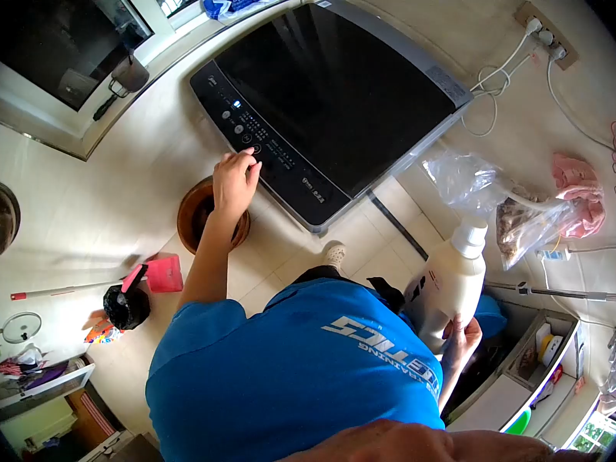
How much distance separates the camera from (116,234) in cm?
89.8

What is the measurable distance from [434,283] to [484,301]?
3.654 ft

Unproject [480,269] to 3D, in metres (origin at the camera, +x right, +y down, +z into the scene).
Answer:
(0.282, 0.060, 0.309)

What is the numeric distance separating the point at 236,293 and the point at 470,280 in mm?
1293

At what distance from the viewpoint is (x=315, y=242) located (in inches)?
52.33

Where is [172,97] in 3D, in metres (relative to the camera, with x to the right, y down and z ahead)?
(-0.462, -0.459, 0.615)

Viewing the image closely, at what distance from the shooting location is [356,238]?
1296 millimetres

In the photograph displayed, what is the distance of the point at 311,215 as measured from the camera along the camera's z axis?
1.428 feet

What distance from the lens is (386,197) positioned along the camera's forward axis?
132.2 cm

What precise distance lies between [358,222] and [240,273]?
0.75 metres

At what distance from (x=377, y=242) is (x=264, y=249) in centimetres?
65.7

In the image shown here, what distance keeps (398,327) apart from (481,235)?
0.20 metres

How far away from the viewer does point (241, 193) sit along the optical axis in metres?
0.40

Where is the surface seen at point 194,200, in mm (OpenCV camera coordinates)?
(-607, -164, 1157)

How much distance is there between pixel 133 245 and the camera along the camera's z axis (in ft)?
3.45

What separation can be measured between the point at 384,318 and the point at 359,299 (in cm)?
4.2

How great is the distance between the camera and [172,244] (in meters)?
1.28

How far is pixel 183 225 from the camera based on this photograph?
3.951 feet
